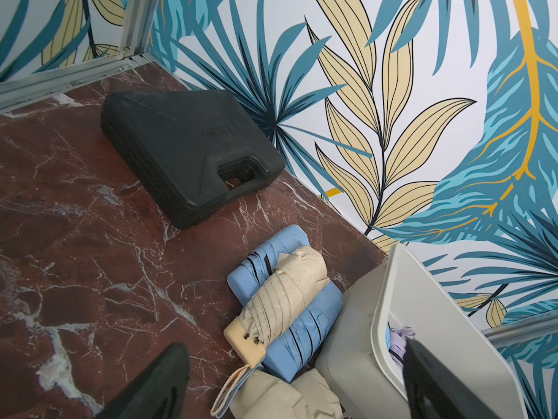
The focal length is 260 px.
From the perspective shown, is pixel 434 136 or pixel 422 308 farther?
pixel 434 136

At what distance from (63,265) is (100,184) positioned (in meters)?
0.106

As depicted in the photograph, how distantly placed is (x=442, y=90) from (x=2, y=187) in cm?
64.2

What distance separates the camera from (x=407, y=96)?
476 mm

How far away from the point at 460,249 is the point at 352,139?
403mm

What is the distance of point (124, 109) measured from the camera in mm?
339

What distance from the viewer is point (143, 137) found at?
0.335 m

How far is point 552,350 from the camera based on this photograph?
0.649m

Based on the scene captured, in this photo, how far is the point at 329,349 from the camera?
1.158ft

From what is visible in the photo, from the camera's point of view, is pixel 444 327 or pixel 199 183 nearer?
pixel 199 183

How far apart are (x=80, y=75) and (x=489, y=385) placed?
837 mm

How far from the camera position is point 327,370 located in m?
0.340

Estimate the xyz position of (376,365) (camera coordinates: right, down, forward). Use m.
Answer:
(0.107, 0.158, 0.273)

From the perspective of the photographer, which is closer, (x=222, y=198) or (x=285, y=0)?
(x=222, y=198)

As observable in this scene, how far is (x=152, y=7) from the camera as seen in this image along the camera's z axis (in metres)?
0.501

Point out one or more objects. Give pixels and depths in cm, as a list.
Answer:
- box wall [351, 359]: 30.2 cm

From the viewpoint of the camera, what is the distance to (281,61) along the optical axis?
1.640ft

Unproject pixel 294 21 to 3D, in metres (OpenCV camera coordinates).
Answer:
(0.028, -0.317, 0.456)
